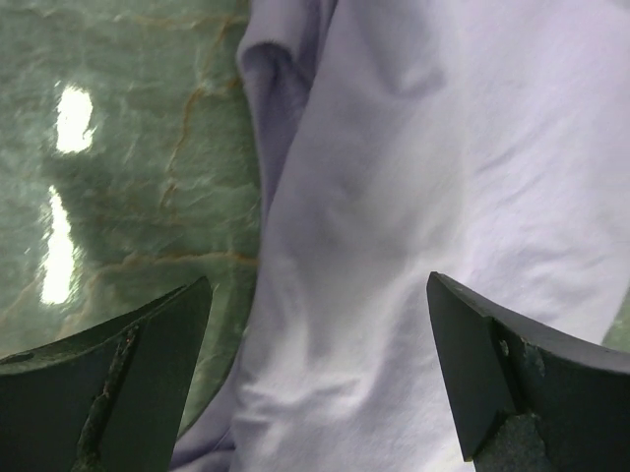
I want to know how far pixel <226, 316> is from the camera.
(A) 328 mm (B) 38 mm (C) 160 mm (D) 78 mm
(C) 160 mm
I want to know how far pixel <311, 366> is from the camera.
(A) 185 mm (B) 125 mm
(A) 185 mm
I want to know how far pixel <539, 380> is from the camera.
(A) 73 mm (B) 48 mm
(A) 73 mm
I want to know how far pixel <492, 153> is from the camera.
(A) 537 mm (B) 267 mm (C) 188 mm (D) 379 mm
(C) 188 mm
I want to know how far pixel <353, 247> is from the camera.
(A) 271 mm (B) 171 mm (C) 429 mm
(B) 171 mm
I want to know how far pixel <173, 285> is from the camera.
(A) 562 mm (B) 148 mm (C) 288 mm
(B) 148 mm
